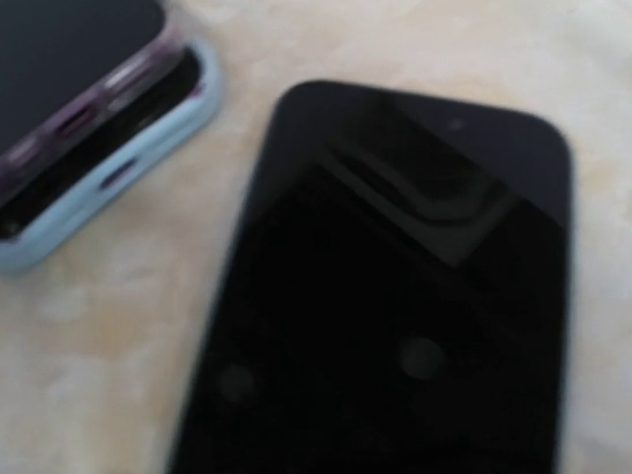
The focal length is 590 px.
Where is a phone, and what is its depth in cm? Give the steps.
Location: (381, 358)
Edges: (219, 291), (567, 309)
Size in pixels = sqrt((567 - 219)^2 + (309 - 291)^2) = 348 px
Actual size ≈ 7.0 cm
Depth = focal length * actual size / size in pixels = 590 * 7.0 / 348 = 11.9 cm
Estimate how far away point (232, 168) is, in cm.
13.9
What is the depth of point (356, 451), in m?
0.10
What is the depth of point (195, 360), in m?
0.12
